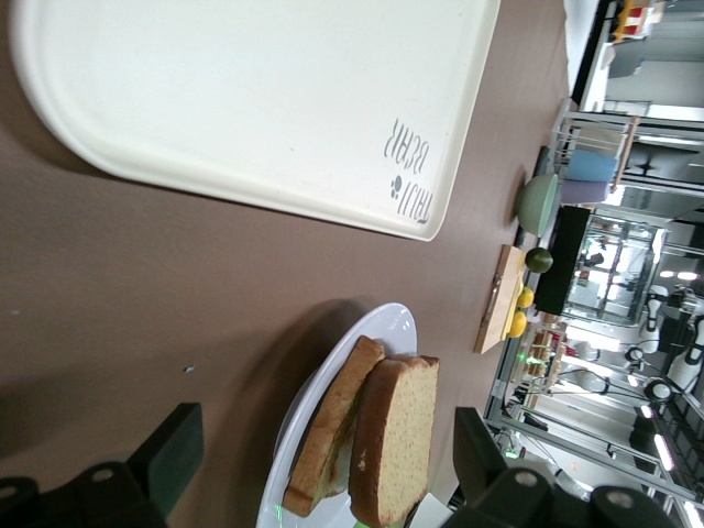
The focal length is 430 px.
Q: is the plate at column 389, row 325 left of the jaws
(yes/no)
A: No.
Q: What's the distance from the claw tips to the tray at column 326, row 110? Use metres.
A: 0.168
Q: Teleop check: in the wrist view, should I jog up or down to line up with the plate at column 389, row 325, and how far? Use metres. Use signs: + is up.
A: 0.005
